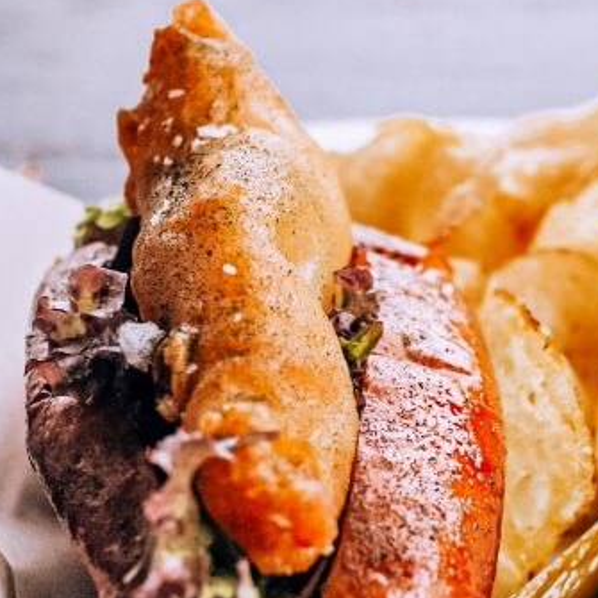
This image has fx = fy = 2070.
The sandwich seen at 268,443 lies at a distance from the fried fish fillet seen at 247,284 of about 43 mm.
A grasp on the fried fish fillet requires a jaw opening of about 39 mm.
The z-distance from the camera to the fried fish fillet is 370 mm.
